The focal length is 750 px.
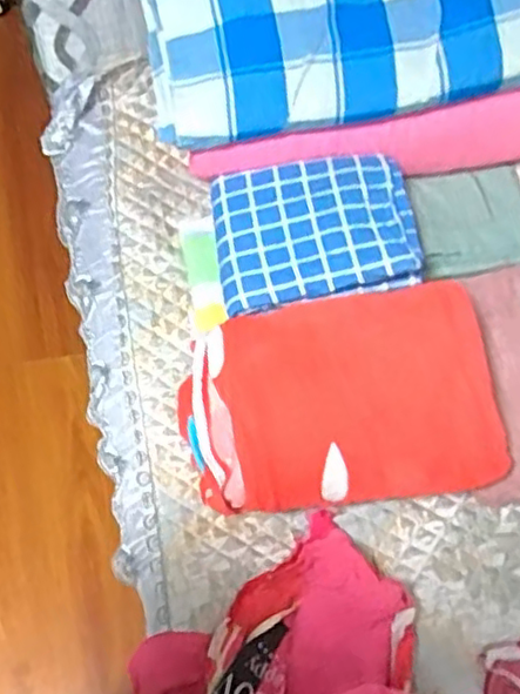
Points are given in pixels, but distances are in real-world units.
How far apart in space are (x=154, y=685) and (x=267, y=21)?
913mm

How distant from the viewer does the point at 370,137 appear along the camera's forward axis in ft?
3.740

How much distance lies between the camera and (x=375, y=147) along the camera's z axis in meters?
1.149

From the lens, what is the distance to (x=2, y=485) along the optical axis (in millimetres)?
1392

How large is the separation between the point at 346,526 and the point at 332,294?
0.317 m

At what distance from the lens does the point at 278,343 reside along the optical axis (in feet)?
3.122

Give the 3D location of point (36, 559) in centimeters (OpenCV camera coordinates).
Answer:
(-41.6, 39.6, 133.3)

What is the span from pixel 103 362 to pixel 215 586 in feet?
1.296

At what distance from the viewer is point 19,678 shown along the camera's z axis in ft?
4.143

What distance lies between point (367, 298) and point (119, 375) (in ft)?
1.296

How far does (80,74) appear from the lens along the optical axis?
4.338ft

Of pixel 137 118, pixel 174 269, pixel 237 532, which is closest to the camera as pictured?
pixel 237 532

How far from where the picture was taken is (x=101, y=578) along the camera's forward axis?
1.334m

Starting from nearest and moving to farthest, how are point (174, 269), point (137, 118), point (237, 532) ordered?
1. point (237, 532)
2. point (174, 269)
3. point (137, 118)

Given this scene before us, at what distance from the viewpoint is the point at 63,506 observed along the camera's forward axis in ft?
4.472

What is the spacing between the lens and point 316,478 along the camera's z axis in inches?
37.21

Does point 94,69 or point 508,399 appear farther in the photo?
point 94,69

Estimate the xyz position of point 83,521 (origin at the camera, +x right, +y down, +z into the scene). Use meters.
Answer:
(-0.330, 0.328, 1.357)

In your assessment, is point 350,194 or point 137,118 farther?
point 137,118

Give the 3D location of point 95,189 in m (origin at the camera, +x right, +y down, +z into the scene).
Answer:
(-0.280, -0.264, 1.286)

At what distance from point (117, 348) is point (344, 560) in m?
0.475

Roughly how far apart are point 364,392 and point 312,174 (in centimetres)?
36.4

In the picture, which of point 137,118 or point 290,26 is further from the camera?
point 137,118
